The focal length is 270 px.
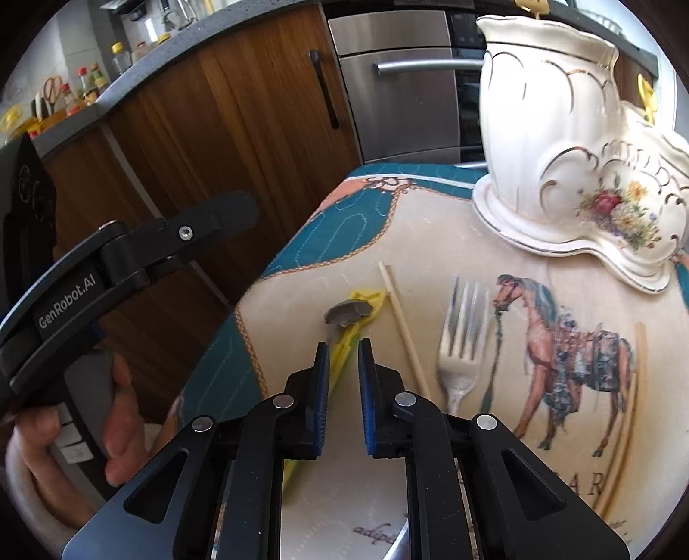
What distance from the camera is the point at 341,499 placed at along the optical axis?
0.093m

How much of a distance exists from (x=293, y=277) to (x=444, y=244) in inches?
4.25

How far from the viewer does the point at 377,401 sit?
79mm

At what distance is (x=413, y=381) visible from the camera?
0.124 metres

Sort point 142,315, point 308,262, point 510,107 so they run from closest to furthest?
1. point 510,107
2. point 308,262
3. point 142,315

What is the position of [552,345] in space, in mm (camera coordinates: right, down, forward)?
(115, 34, 111)

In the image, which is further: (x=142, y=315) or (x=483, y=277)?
(x=142, y=315)

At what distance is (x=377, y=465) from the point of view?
0.329 feet

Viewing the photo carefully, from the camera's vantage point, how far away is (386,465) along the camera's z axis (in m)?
0.100

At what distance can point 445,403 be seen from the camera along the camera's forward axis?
0.112 metres

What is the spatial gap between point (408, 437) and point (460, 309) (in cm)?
9.5

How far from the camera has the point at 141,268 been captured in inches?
2.19

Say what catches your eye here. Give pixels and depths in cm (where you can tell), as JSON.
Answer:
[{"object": "silver fork", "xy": [463, 345], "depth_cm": 12.8}, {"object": "yellow plastic utensil", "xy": [360, 321], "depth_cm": 14.7}, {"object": "white ceramic holder", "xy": [556, 142]}]

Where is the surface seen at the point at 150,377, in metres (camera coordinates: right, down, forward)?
(-0.394, 0.188, 0.409)

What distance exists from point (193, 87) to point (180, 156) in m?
0.146

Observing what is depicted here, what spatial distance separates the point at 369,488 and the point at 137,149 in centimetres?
63.1

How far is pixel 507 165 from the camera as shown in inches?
4.61

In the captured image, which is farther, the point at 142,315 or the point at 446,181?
the point at 142,315
